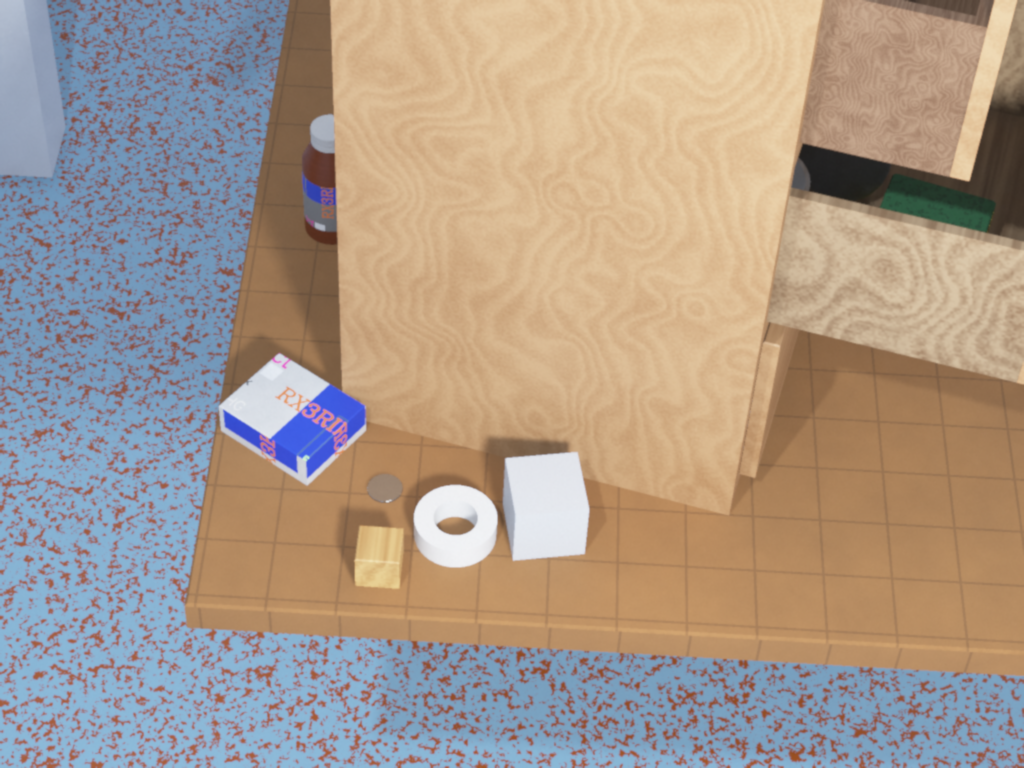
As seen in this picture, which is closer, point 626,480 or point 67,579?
point 626,480

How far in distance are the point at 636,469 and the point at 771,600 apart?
137mm

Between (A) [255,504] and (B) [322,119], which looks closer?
(A) [255,504]

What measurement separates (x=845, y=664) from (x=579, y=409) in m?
0.260

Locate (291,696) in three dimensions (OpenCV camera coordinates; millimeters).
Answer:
(-248, 352, 2491)

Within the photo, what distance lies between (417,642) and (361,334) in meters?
1.013

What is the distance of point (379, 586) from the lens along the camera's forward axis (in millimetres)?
1558

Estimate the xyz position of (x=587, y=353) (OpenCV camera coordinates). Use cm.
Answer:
(5.2, -2.1, 153.2)

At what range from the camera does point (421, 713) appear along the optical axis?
2.482 meters

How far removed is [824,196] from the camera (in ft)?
4.622

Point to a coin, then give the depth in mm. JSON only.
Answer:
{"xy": [384, 488], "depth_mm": 1616}

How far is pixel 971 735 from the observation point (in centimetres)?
249.1

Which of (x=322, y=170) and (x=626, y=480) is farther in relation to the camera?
(x=322, y=170)

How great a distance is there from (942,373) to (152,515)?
122.1cm

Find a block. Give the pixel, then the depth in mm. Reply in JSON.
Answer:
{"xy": [379, 557], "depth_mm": 1538}

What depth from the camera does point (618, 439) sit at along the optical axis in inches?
62.55

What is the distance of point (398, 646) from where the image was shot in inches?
100.03

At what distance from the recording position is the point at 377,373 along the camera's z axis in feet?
5.300

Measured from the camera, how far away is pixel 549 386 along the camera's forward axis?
5.148 ft
